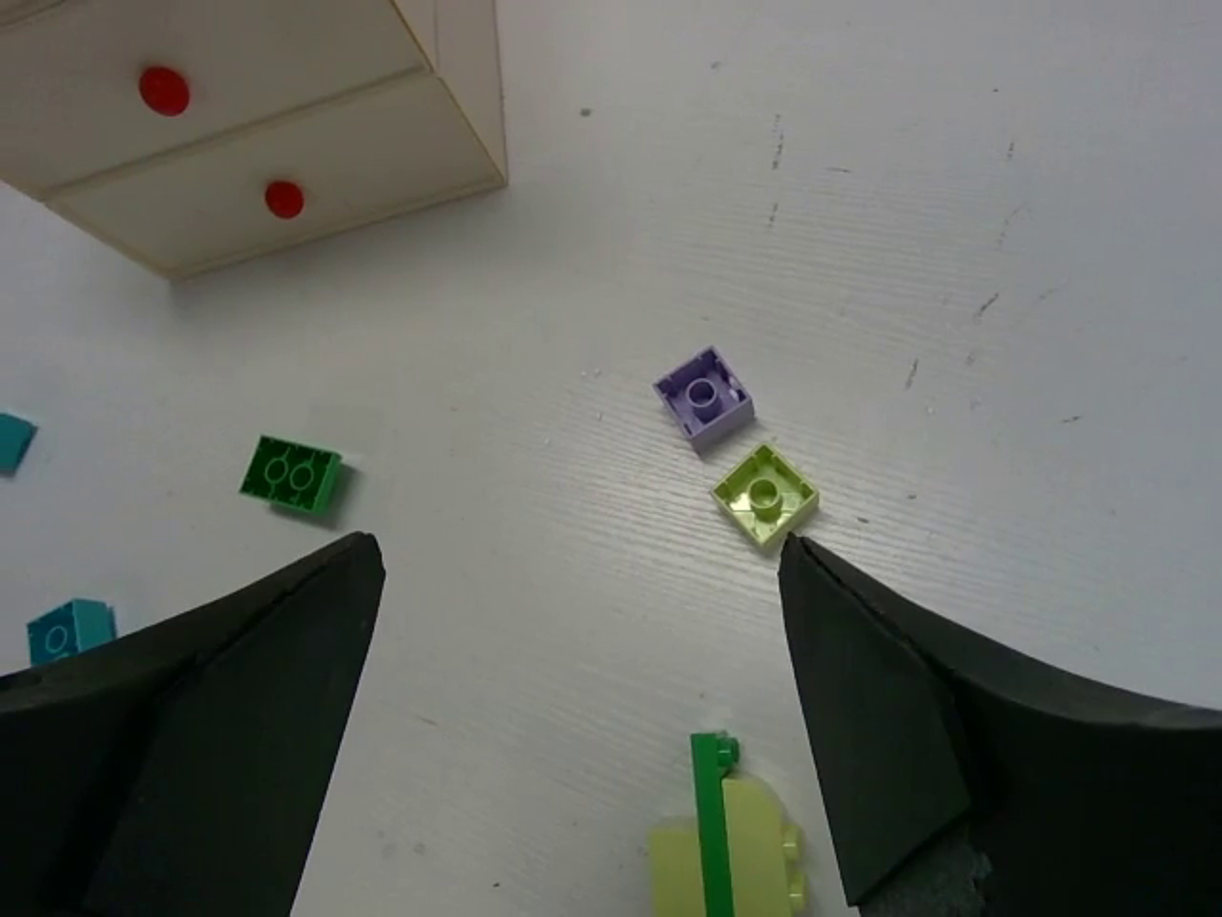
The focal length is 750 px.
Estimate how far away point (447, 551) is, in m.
0.356
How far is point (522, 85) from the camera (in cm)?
42.7
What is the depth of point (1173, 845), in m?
0.052
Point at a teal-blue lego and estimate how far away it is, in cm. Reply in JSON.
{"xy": [79, 625], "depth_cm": 37.7}
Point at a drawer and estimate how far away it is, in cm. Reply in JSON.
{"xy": [392, 148], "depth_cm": 37.7}
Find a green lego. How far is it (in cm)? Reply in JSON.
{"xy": [291, 476], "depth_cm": 36.7}
